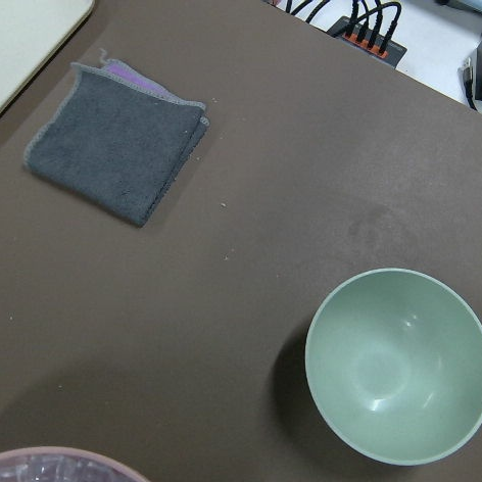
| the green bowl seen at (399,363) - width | 13.3 centimeters |
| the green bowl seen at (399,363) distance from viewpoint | 37.7 centimeters |
